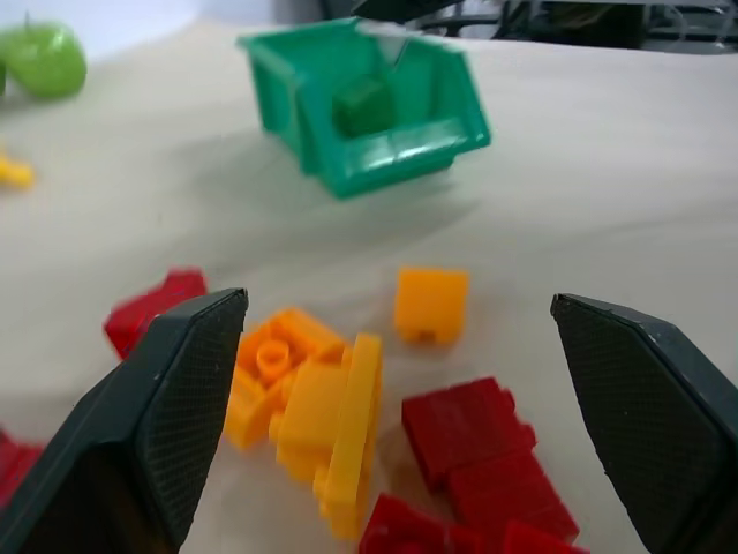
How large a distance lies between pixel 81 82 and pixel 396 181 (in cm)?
41.8

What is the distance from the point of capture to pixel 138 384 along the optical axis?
0.063m

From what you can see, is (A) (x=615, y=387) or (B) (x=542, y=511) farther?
(B) (x=542, y=511)

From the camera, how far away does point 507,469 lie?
13.8cm

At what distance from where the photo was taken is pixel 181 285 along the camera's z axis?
0.194m

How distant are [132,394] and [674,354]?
0.079 m

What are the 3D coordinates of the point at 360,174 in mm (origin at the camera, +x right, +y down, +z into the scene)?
(-6, -63, 275)

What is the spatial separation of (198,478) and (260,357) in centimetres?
9.9

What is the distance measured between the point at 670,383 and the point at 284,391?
4.85 inches

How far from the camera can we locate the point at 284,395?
0.162 m

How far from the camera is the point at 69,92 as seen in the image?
49.1 centimetres

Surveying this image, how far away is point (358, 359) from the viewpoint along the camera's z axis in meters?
0.159

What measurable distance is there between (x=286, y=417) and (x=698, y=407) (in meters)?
0.113

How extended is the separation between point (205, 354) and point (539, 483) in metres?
0.108

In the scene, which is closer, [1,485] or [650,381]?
[650,381]

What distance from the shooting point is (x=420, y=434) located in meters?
0.149

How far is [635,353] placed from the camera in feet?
0.239

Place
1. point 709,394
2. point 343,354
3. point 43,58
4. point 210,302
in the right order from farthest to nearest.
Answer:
1. point 43,58
2. point 343,354
3. point 210,302
4. point 709,394

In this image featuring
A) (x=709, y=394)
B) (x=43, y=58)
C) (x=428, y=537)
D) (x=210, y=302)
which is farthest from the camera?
(x=43, y=58)

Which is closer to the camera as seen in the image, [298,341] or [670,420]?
[670,420]

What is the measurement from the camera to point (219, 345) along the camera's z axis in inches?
3.35

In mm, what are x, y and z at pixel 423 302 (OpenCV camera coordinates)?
(23, 11, 197)

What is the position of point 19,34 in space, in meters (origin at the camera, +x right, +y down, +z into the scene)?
(-0.363, -0.254, 0.465)
